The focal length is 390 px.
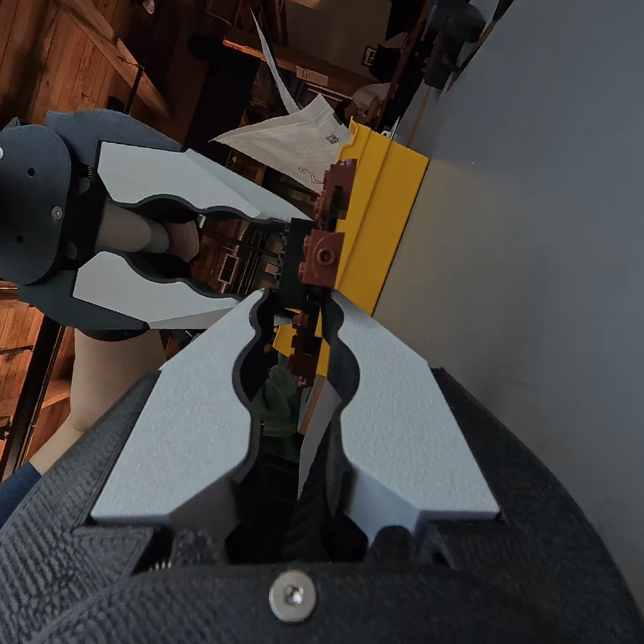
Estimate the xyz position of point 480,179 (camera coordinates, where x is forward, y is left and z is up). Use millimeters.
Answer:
(270, -105, 96)

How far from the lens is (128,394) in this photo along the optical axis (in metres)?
0.085

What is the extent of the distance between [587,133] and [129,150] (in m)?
0.189

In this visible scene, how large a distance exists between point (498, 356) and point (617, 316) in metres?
0.058

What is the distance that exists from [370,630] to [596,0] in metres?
0.275

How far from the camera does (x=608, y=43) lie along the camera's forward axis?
17.2cm

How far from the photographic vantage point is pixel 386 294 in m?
0.448

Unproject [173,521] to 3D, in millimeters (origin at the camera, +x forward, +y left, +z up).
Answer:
(62, 24, -32)

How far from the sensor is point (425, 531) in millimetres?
64

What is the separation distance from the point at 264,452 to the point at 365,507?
0.844 meters

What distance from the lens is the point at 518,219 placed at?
0.647 feet

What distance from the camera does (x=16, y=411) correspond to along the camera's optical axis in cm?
369.3

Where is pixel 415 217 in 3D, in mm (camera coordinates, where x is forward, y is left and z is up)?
(436, -101, 115)

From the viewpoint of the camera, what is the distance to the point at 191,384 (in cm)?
8.8

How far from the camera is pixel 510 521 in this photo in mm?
64

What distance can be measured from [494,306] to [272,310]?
0.113 m

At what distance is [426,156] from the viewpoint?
19.76 inches

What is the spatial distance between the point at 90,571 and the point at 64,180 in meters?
0.169
